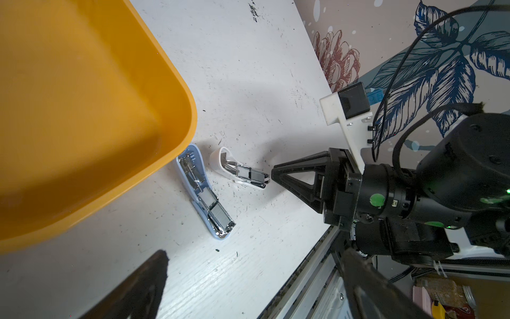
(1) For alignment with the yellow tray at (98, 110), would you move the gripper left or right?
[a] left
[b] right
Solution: [a]
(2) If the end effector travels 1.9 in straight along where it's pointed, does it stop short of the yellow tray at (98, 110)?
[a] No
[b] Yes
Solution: [b]
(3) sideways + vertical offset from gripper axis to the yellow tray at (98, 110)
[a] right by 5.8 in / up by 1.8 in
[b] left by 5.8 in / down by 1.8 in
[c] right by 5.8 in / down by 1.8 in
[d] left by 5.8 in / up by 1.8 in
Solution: [d]
